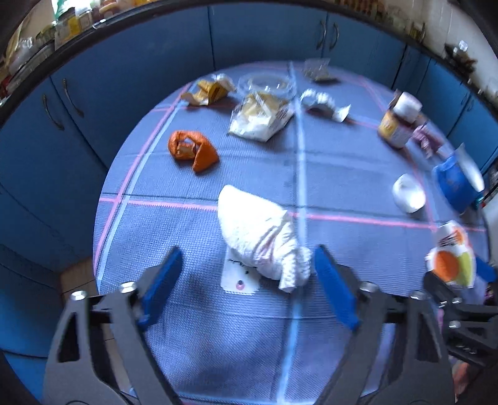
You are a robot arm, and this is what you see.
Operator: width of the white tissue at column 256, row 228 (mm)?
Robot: 42 mm
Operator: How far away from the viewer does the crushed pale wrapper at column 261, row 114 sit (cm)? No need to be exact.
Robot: 18 cm
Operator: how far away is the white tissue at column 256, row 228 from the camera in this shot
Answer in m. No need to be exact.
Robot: 0.11 m
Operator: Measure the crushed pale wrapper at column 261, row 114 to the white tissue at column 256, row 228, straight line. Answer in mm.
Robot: 124 mm
